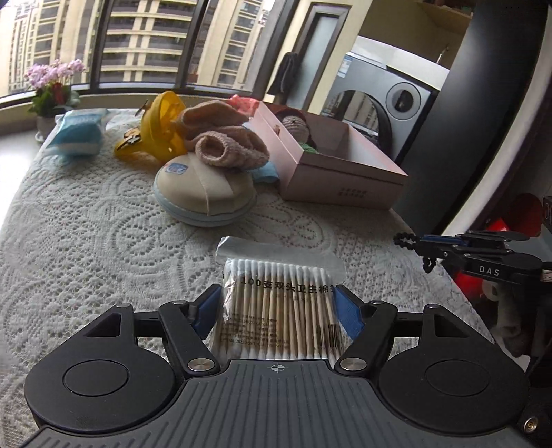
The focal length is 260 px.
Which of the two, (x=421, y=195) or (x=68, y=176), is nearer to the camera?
(x=68, y=176)

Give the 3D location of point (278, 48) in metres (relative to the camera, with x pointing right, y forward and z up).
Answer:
(0.014, 1.706, 1.430)

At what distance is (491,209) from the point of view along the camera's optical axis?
2.458 feet

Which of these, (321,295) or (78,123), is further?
(78,123)

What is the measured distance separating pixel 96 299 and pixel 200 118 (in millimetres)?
209

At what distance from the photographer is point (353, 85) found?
1172 mm

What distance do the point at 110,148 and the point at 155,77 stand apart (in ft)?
5.639

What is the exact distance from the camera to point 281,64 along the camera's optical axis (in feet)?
5.433

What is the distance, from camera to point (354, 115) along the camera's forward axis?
115.2cm

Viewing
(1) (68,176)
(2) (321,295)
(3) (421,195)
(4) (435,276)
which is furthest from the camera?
(3) (421,195)

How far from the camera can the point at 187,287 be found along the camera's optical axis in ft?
0.601

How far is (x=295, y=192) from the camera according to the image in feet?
1.007

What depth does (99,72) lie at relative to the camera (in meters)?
1.226

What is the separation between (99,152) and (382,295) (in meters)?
0.367

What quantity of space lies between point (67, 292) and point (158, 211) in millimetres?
119

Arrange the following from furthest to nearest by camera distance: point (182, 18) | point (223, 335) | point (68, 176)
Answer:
1. point (182, 18)
2. point (68, 176)
3. point (223, 335)

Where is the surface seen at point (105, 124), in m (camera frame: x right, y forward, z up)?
(-0.237, 0.279, 0.142)

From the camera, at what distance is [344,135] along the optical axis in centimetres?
49.3

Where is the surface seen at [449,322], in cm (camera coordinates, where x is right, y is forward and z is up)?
(6.3, 7.5, -3.5)

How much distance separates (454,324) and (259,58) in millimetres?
2240

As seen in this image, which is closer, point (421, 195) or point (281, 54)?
point (421, 195)

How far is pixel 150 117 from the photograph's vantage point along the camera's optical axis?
0.238 metres

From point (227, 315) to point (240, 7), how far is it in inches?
83.34
